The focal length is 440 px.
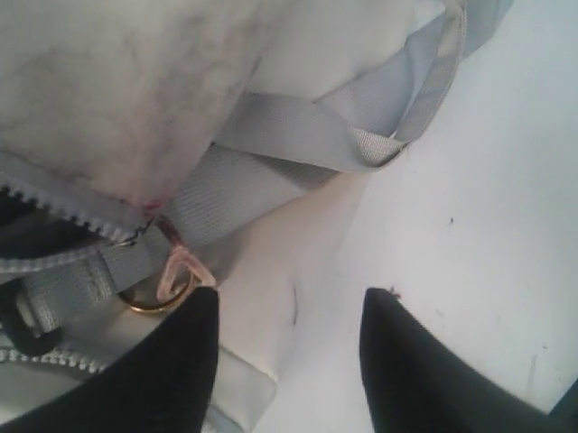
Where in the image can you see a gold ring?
(149, 308)

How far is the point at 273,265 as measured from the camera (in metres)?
0.23

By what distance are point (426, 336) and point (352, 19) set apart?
0.633ft

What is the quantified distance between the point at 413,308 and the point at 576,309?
0.701ft

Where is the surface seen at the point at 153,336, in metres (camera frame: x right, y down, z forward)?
(-0.026, 0.027, 0.087)

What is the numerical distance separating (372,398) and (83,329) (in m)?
0.12

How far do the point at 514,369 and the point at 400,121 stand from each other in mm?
225

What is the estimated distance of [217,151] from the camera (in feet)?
0.65

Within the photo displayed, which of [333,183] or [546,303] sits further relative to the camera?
[546,303]

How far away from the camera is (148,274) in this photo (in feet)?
0.56

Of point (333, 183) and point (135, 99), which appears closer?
point (135, 99)

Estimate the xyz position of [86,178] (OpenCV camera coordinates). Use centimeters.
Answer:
(-5.7, -0.5, 12.7)

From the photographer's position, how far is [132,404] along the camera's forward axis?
65 millimetres

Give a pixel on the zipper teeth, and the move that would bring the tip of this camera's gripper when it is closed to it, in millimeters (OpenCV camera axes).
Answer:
(63, 203), offset (-61, -30, 0)

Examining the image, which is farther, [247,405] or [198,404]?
[247,405]

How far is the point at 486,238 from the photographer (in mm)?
343

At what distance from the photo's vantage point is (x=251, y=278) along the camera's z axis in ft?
0.73

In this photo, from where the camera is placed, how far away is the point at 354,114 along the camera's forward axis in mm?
247

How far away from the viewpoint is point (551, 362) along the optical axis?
380 millimetres
